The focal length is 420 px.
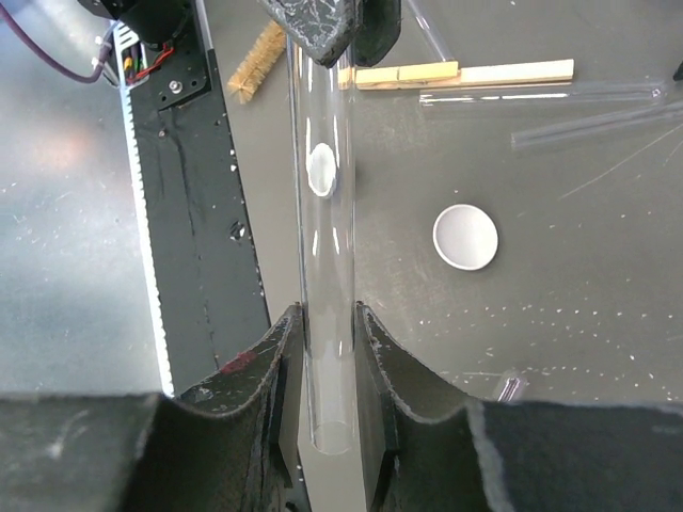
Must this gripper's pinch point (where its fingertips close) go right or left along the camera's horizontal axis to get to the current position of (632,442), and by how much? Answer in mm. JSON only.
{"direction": "right", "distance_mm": 26}

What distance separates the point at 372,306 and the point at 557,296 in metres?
0.143

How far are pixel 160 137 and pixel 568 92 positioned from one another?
0.395 m

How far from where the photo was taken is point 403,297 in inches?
13.75

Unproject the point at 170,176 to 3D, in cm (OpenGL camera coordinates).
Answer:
(-18.1, 8.8, -44.1)

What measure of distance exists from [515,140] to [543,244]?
8.8 centimetres

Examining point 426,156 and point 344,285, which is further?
point 426,156

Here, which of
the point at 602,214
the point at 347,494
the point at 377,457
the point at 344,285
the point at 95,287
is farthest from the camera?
the point at 95,287

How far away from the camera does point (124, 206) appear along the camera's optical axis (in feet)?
1.493

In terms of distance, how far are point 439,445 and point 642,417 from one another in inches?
0.81

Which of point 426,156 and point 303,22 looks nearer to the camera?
point 303,22

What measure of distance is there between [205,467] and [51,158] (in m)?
0.584

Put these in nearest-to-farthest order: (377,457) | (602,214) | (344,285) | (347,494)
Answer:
(377,457) < (344,285) < (602,214) < (347,494)

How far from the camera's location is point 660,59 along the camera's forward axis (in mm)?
310

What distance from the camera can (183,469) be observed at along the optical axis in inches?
1.73

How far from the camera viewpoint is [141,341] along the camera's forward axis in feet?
1.388

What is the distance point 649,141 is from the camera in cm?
30.5

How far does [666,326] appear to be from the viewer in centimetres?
28.7

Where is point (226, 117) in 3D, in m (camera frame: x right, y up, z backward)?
(-0.119, 0.147, -0.433)

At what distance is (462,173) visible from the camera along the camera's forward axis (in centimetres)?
34.7

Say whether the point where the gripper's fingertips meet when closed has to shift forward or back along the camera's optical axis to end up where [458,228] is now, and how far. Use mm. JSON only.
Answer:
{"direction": "forward", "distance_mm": 181}

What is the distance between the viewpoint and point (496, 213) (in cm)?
33.4

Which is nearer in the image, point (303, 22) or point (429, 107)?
point (303, 22)

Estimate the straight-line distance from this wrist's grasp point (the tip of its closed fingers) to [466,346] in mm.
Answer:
212

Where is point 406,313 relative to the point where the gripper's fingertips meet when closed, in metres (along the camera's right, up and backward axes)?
(0.057, -0.024, -0.198)

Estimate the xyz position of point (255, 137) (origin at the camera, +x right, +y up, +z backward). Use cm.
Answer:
(-8.6, 12.3, -41.8)

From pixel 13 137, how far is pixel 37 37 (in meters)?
0.139
